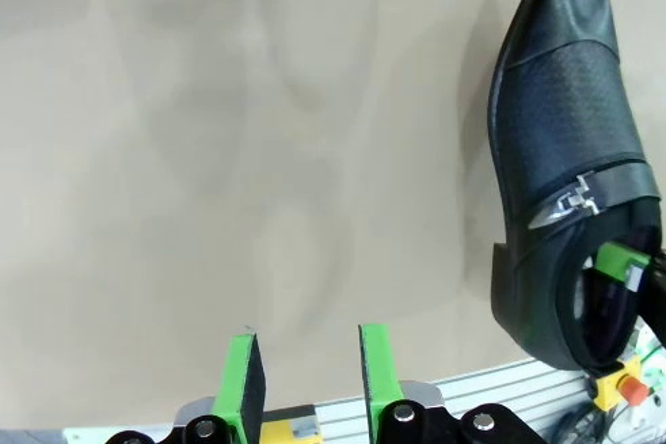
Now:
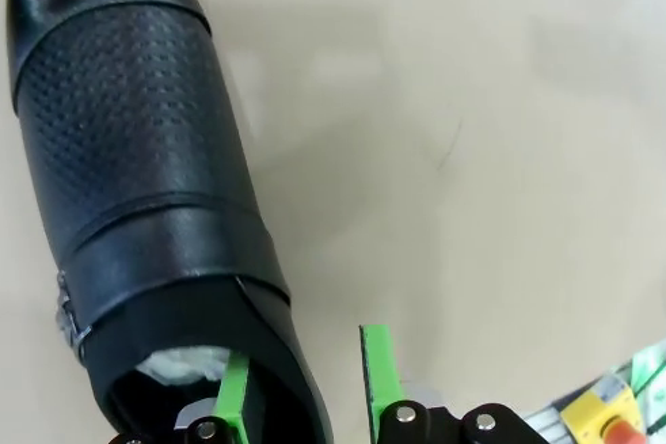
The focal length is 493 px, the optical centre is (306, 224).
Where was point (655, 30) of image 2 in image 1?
out of view
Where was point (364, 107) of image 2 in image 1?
hidden
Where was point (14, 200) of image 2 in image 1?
[439, 128]
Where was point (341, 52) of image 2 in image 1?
hidden
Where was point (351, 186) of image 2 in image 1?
hidden
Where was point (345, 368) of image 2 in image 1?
hidden
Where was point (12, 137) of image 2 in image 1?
[454, 90]
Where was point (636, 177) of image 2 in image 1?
out of view
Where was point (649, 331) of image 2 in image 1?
out of view
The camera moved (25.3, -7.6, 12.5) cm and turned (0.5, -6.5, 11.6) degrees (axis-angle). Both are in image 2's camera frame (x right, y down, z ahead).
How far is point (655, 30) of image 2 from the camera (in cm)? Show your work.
Same point in image 1: out of view, so can't triangulate
Depth by eye ≈ 21.4 cm
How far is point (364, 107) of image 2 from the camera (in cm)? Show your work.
Same point in image 1: hidden, so can't triangulate
Depth by eye ≈ 21.0 cm
